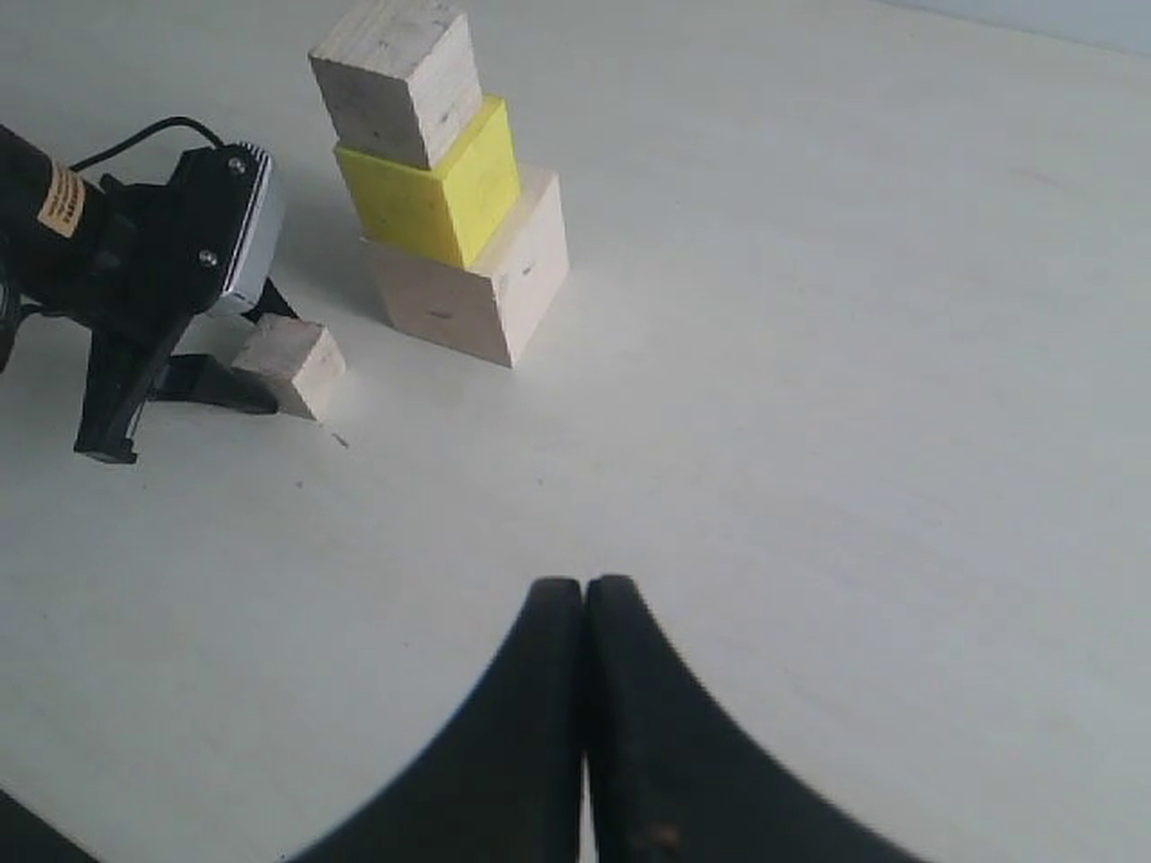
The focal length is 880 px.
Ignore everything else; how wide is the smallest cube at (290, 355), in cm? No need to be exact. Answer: 5 cm
